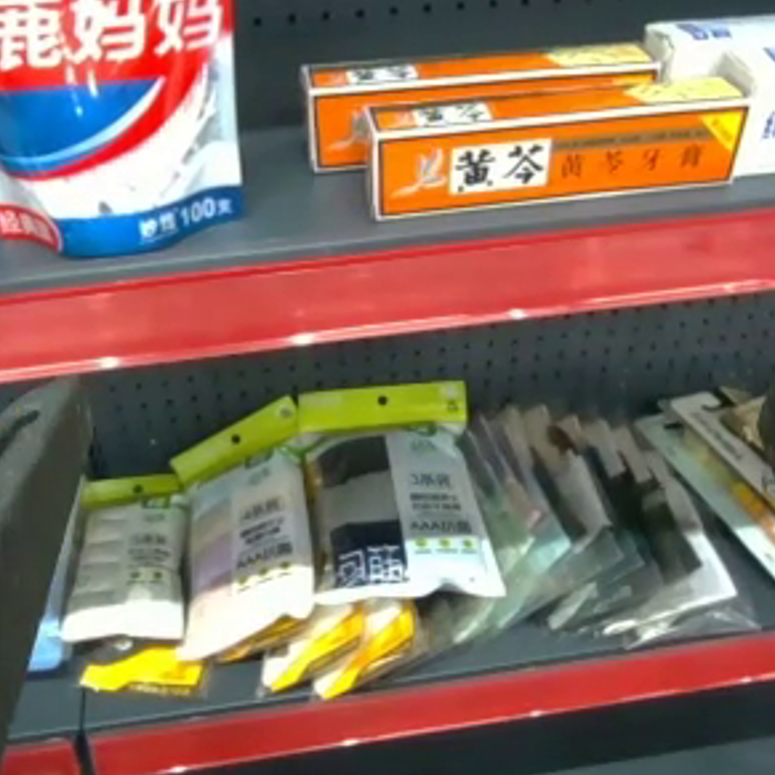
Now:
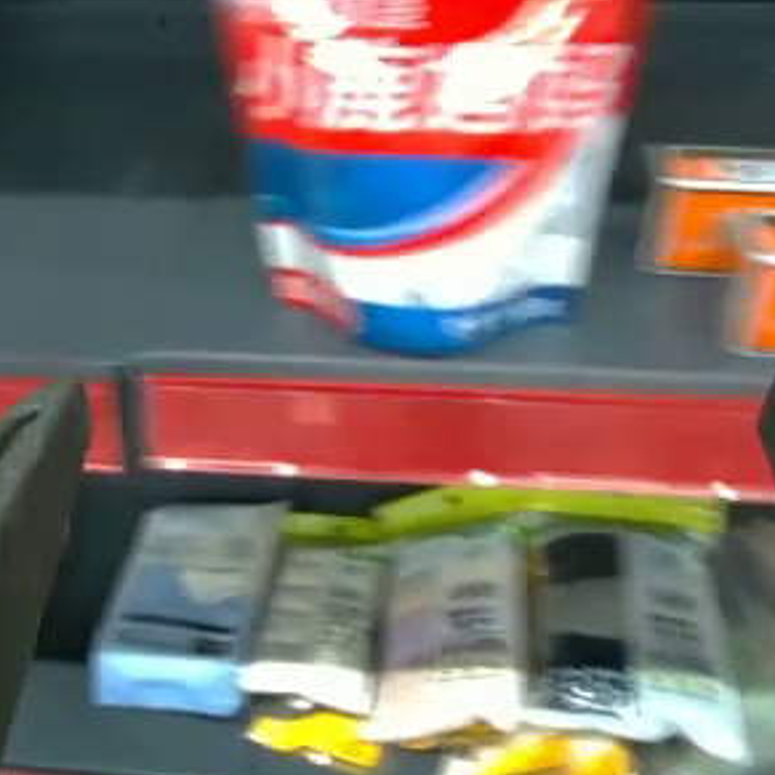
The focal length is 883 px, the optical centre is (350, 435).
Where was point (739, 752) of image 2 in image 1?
[499, 590]
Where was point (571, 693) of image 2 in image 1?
[350, 571]
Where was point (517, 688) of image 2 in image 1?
[310, 581]
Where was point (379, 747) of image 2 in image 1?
[199, 664]
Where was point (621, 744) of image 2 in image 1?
[404, 606]
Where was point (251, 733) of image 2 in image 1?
[81, 681]
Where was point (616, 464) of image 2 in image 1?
[292, 320]
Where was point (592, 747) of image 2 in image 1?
[382, 616]
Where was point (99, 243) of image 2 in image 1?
out of view
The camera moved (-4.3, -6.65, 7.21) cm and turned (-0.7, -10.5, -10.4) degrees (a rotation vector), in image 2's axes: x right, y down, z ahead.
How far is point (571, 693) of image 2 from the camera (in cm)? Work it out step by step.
In image 1: (350, 571)
Lens distortion: small
With the camera's turn undone = (350, 571) rotated by (0.7, 10.5, 10.4) degrees = (488, 574)
Shift in y = 574 - 693 = -119 px
Pixels from centre = 574 - 435 = 139 px
Depth = (focal length · move down - pixels from centre · move ahead) / shift = (883 · (-6.65) - 139 · 7.21) / (-119) = (-5871.95 - 1002.19) / (-119) = -6874.14 / (-119) = 57.8 cm
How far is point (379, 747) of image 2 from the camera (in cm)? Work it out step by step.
In image 1: (199, 664)
Lens distortion: small
With the camera's turn undone = (199, 664) rotated by (0.7, 10.5, 10.4) degrees = (325, 633)
Shift in y = 633 - 747 = -114 px
Pixels from centre = 633 - 435 = 198 px
Depth = (focal length · move down - pixels from centre · move ahead) / shift = (883 · (-6.65) - 198 · 7.21) / (-114) = (-5871.95 - 1427.58) / (-114) = -7299.53 / (-114) = 64.0 cm
